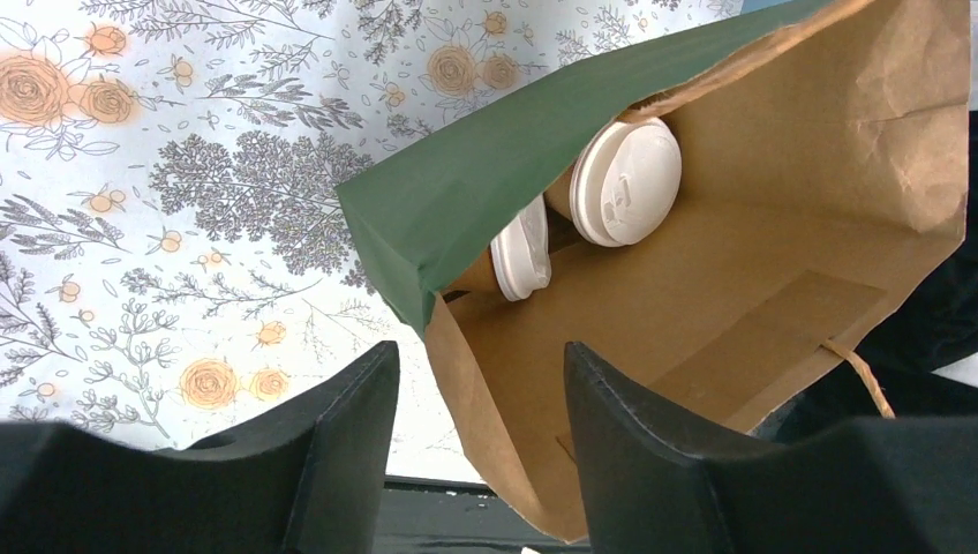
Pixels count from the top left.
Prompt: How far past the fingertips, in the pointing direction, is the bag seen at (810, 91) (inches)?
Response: 5.9

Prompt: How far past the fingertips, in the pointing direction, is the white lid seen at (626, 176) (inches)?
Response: 6.8

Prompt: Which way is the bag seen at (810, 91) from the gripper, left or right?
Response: right

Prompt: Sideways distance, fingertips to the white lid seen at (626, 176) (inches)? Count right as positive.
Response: 3.5

